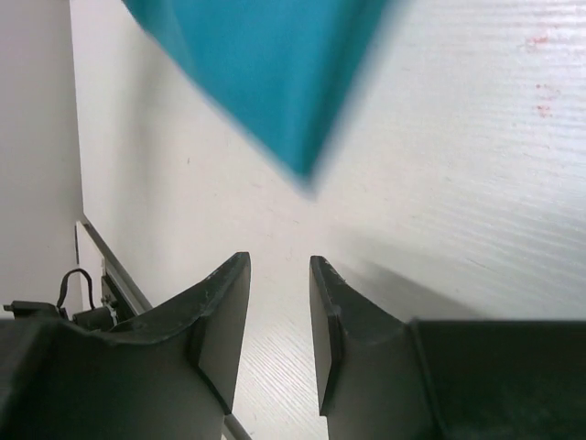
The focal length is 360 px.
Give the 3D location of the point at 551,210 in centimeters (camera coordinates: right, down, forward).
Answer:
(8.6, -0.5, 11.8)

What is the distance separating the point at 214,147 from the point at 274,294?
0.12 metres

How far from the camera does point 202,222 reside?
1.025ft

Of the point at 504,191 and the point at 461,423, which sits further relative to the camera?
the point at 504,191

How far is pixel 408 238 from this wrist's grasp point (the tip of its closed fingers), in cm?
6.0

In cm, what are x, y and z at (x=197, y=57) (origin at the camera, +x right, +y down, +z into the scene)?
(-7.4, -13.0, 27.6)

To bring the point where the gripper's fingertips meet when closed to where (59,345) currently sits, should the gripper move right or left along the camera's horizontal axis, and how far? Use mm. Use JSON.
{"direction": "left", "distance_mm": 16}

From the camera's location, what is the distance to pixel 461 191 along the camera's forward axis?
0.14 meters

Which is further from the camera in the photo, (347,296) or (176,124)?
(176,124)

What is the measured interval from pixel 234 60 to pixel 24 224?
661 millimetres

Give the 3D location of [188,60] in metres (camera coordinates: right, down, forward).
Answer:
(-0.085, -0.134, 0.289)

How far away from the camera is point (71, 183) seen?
69.8cm

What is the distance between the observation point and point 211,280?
0.11 m

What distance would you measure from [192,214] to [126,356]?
0.29m

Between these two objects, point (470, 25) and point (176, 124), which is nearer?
point (470, 25)

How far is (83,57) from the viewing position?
1.840 feet

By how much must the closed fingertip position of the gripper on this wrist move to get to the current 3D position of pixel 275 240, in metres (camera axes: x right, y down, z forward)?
(-0.006, -0.007, 0.087)

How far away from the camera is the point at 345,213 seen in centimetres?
18.7

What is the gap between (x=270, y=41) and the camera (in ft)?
0.68

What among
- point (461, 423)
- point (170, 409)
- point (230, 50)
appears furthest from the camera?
point (230, 50)

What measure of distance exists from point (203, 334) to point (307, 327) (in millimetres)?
154

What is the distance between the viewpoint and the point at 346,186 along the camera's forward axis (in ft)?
0.60

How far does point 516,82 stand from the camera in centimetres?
12.1

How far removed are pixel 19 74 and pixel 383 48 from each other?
0.68 metres

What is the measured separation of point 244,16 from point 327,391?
22.5cm

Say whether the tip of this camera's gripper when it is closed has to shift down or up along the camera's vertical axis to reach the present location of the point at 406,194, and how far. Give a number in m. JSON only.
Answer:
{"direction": "up", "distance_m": 0.030}

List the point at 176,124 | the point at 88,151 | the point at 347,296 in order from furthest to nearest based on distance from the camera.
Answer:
1. the point at 88,151
2. the point at 176,124
3. the point at 347,296
